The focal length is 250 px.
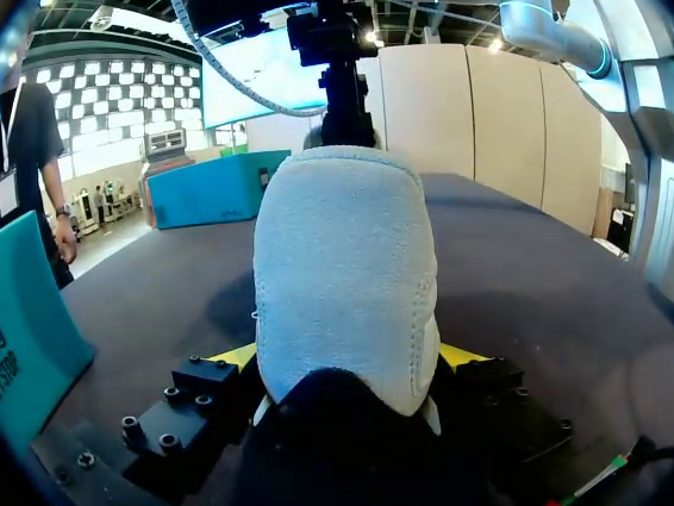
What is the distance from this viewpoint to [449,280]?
0.741 ft

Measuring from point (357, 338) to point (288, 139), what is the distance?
273.7 centimetres

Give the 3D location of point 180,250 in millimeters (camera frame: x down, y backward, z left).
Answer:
(-3, -376, 271)

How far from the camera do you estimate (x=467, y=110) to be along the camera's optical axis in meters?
1.749

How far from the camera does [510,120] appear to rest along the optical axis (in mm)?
1656

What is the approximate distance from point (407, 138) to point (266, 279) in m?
2.315

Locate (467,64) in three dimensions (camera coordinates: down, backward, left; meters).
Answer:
(-1.678, -1.546, -1.137)

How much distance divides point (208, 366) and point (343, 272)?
2.68 inches

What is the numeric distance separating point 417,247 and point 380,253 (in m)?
0.014

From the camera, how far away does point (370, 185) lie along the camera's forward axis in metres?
0.089

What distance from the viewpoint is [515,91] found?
1499 mm

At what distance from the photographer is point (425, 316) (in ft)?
0.284

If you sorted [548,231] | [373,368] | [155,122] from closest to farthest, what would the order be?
[373,368] < [548,231] < [155,122]

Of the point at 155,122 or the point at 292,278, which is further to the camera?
the point at 155,122

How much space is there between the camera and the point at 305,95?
1.360 m

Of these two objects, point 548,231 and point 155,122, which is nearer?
point 548,231

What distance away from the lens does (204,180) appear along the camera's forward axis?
476mm

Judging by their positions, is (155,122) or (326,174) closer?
(326,174)

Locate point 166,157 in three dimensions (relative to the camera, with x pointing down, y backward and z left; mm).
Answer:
(-1186, -2491, 2185)

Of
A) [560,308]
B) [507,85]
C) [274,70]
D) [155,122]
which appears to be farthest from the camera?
[155,122]

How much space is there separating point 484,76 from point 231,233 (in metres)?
2.411

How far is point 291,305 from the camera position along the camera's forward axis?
87mm

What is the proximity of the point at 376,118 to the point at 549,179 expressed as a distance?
183.9 cm
